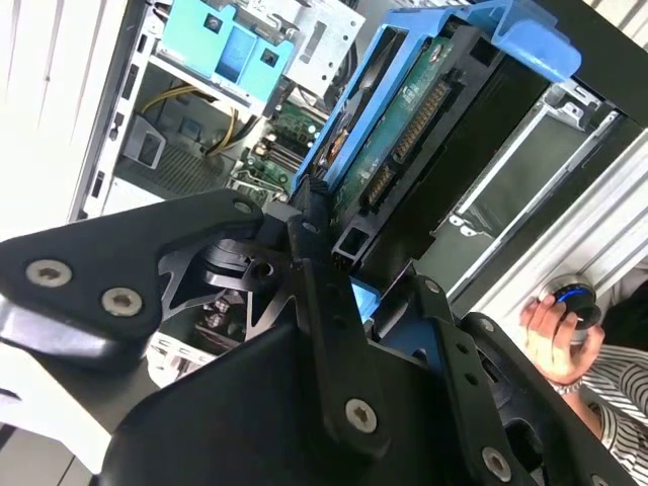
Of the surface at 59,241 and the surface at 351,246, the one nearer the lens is the surface at 59,241.
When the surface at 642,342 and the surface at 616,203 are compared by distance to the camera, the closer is the surface at 616,203.
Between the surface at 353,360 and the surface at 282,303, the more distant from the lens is the surface at 282,303.
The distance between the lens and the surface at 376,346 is 9 cm.
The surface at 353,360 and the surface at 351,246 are 6 cm apart.
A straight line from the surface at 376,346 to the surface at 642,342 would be 98 cm long.
